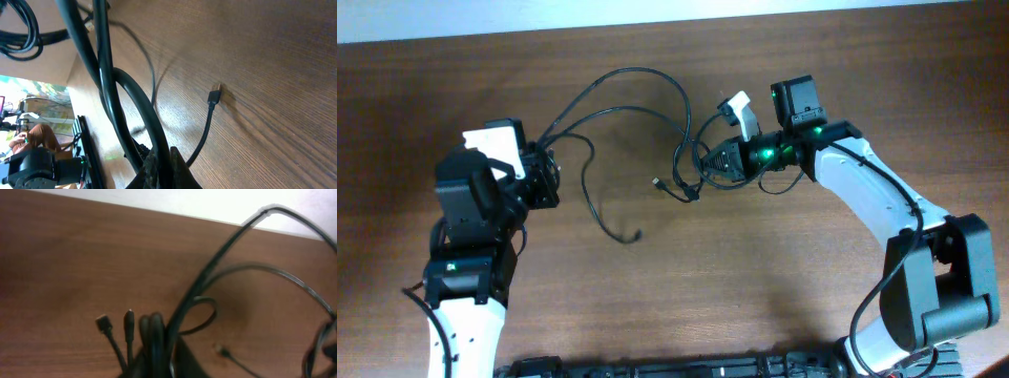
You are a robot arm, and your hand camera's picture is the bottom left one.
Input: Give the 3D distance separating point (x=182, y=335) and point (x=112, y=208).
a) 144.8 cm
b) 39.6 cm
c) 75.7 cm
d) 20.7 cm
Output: b
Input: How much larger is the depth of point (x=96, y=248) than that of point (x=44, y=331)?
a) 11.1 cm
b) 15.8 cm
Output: a
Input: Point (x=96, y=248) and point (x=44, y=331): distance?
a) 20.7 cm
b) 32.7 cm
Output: a
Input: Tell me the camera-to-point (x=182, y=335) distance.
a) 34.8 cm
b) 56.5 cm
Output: a
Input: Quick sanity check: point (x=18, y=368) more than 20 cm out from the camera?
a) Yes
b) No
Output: a
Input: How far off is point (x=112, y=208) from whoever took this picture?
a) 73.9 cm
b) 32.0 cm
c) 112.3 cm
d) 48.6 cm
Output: d
